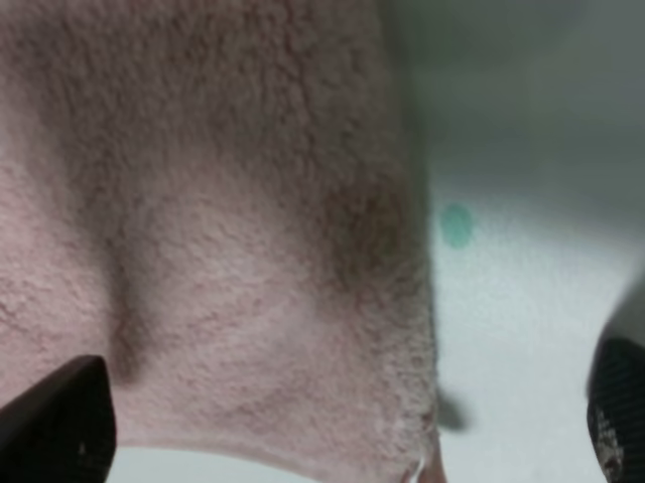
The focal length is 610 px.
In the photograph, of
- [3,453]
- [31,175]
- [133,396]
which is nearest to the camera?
[3,453]

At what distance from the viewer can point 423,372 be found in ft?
0.444

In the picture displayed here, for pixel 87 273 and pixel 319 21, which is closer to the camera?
pixel 319 21

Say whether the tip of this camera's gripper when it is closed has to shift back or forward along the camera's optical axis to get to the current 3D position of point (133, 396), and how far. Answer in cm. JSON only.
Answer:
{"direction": "forward", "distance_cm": 3.7}

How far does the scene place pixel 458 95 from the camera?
105 mm

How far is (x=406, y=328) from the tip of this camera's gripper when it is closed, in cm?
2.0

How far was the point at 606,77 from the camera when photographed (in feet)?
0.323

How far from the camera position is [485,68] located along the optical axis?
102mm

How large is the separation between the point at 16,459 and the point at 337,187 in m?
0.069

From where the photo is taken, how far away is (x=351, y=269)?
12.7 centimetres

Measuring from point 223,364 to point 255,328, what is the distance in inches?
0.60

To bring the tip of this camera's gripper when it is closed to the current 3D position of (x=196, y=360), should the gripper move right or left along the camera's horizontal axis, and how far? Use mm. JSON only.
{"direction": "left", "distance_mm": 36}

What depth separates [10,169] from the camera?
0.432 feet

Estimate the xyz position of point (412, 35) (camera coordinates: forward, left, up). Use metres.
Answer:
(0.102, -0.014, 0.035)

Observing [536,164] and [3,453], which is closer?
[3,453]

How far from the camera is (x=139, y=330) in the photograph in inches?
5.85

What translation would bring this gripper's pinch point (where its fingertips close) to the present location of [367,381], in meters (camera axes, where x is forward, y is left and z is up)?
(0.016, -0.006, -0.001)

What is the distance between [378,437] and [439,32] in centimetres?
9.3

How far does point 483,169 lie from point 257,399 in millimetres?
81

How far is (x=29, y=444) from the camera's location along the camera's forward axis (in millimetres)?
93

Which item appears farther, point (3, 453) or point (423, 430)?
point (423, 430)

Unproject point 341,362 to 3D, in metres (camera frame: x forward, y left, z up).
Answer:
(0.140, -0.003, -0.027)

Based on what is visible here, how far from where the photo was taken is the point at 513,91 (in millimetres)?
102

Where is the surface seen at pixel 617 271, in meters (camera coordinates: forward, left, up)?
(0.116, -0.054, -0.005)

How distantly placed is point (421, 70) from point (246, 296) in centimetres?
6.2

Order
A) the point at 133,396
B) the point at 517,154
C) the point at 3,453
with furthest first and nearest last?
the point at 133,396
the point at 517,154
the point at 3,453

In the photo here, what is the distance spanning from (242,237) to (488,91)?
5.7cm
